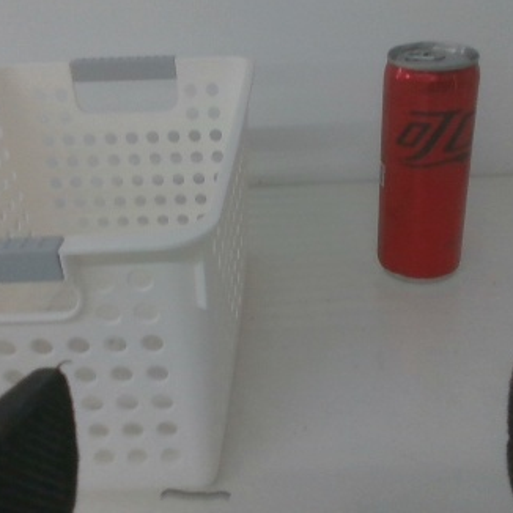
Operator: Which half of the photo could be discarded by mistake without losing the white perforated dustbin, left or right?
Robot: right
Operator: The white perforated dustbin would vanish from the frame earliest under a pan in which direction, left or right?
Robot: right
